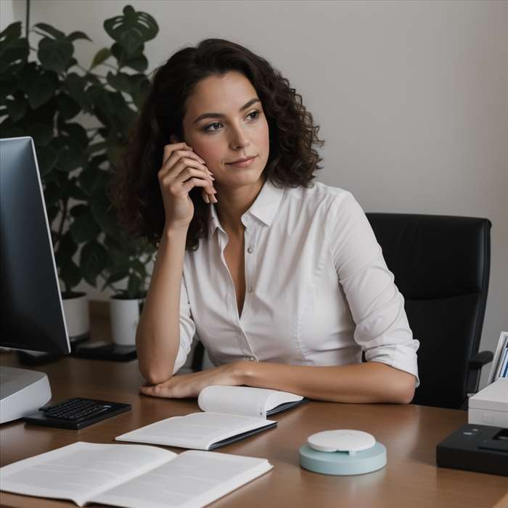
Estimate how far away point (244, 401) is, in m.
2.169
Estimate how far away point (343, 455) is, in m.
1.909
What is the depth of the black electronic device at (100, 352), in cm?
273.1
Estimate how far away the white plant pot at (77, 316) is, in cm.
296.7
